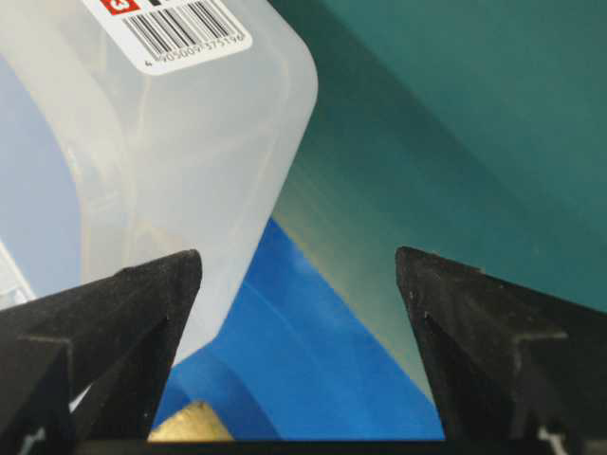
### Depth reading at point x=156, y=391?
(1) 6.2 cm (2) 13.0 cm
(2) 13.0 cm

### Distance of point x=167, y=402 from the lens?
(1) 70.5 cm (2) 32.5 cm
(2) 32.5 cm

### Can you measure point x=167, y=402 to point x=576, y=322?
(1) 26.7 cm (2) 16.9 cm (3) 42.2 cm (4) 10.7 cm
(1) 26.7 cm

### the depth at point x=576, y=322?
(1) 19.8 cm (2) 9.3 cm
(2) 9.3 cm

